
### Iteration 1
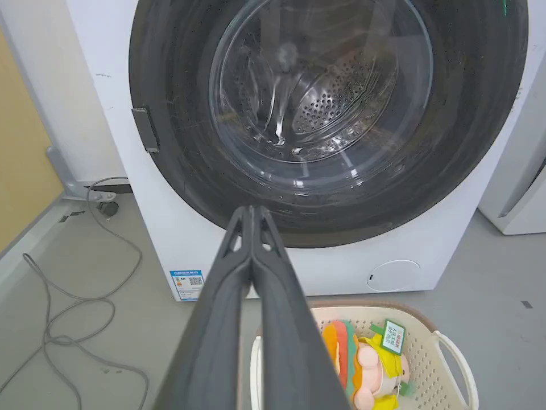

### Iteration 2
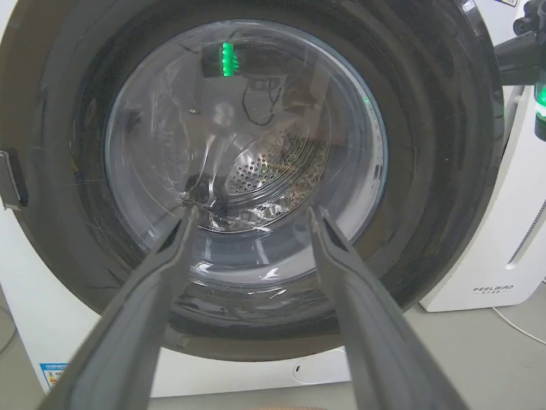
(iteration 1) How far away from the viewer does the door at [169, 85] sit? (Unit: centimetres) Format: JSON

{"value_cm": 34.2}

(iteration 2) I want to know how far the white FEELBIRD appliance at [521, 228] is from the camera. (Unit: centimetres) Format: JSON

{"value_cm": 69.6}

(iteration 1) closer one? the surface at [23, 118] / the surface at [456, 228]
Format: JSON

{"value": "surface at [456, 228]"}

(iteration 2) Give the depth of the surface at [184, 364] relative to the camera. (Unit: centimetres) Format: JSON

{"value_cm": 45.9}

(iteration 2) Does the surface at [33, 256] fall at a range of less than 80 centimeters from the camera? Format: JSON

{"value": true}

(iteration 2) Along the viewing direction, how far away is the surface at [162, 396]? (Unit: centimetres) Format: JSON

{"value_cm": 50.1}

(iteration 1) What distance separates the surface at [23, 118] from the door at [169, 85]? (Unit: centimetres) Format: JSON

{"value_cm": 78.6}

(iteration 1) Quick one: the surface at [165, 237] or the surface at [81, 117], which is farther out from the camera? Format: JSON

{"value": "surface at [81, 117]"}

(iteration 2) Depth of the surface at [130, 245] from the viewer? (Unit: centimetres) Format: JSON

{"value_cm": 33.8}

